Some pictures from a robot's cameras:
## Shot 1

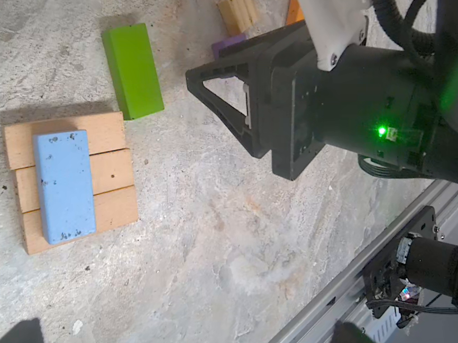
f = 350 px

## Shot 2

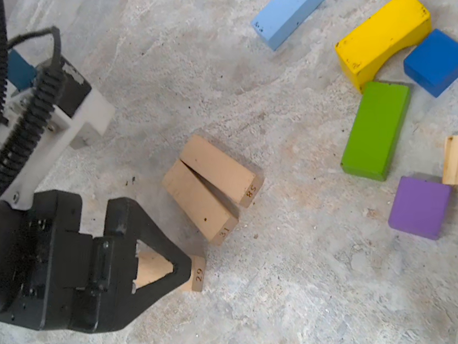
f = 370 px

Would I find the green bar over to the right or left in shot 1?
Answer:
left
